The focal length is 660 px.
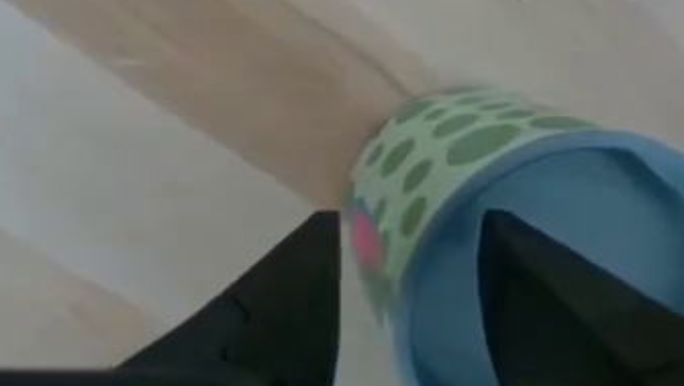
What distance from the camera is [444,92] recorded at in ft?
0.527

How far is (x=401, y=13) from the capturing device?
0.512 feet

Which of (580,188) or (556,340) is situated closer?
(556,340)

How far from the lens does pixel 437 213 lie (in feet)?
0.347

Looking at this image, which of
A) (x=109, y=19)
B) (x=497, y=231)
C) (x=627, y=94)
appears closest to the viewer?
(x=497, y=231)

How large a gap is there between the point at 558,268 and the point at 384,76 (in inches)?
3.40

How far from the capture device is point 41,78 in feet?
0.486

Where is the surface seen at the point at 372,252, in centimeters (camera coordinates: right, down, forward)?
(0.6, 1.1, 12.3)

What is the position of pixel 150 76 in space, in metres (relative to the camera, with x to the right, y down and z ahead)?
(-0.044, -0.027, 0.151)

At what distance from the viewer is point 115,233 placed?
15.9 centimetres

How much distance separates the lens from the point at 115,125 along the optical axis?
0.153m

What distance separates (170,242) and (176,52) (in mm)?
45

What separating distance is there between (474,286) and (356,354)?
2.59 inches

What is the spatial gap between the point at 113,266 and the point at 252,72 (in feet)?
0.187

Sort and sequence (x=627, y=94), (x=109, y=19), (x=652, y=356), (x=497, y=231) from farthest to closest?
1. (x=627, y=94)
2. (x=109, y=19)
3. (x=497, y=231)
4. (x=652, y=356)

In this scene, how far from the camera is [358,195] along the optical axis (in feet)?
0.474

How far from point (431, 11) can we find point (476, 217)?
0.211 ft

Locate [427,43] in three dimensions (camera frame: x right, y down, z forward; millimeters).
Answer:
(21, -36, 159)

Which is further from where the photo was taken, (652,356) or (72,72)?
(72,72)

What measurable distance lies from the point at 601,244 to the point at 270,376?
80mm

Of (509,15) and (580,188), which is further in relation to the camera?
(509,15)

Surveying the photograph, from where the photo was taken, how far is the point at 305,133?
16.0 cm

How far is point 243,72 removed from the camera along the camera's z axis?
0.506ft
